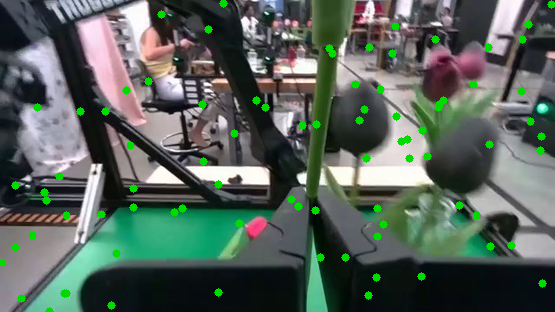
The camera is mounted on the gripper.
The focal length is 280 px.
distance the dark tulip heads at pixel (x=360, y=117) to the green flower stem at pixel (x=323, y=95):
7.8cm
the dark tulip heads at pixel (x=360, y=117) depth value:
15.6cm
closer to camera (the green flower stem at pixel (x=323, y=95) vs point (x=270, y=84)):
The green flower stem at pixel (x=323, y=95)
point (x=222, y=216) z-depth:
57.5cm
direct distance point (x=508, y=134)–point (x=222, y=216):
371.7cm
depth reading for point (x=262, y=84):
176.2cm
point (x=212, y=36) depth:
38.4cm
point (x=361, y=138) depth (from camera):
15.8cm
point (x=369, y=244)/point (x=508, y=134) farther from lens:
Point (x=508, y=134)
